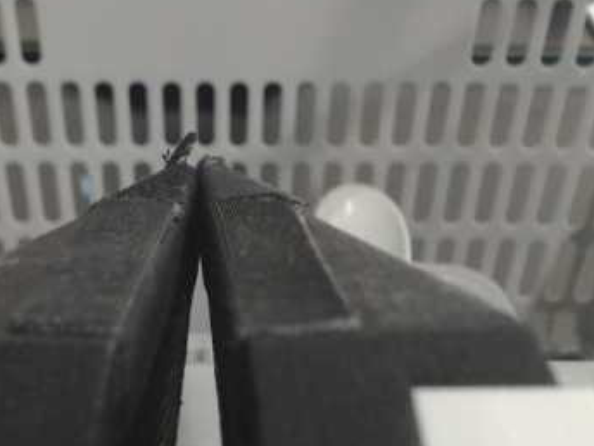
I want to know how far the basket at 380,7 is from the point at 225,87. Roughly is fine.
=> 8 centimetres.
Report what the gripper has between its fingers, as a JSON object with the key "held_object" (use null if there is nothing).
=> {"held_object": null}
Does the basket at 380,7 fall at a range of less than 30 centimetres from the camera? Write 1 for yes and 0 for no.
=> 0
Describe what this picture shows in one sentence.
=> Two dark, worn gripper fingers with their tips together point toward a pale slotted plastic surface, with a smooth, rounded white object partly hidden behind them.
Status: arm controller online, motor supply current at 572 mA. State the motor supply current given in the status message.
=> The motor supply current is 572 mA.
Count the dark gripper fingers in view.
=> Two fingers
